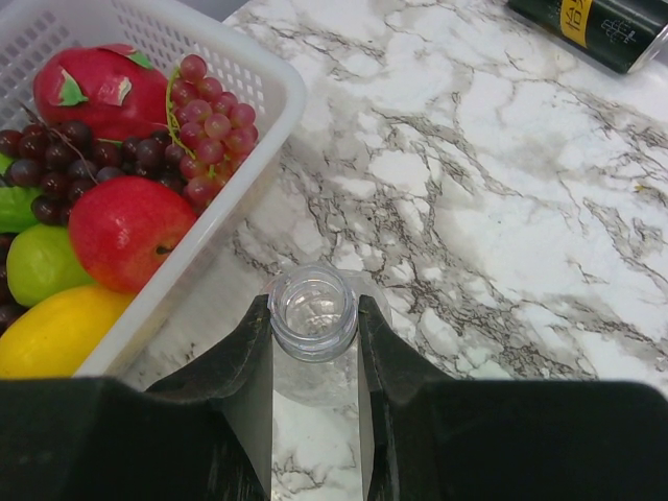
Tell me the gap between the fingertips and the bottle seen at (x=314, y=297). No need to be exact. My estimate: 2 centimetres.
